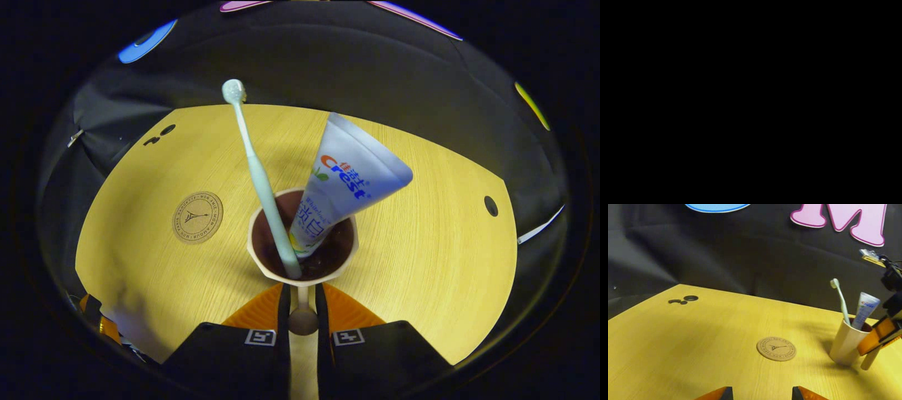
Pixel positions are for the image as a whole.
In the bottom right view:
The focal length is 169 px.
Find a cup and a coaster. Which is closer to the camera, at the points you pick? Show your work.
Cup: pixel (846, 347), depth ~ 33.1 cm
Coaster: pixel (777, 349), depth ~ 38.1 cm
Comparison: 33.1 < 38.1
Answer: cup
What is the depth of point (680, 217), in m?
0.48
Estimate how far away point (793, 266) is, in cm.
59.5
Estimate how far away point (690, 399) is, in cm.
20.8
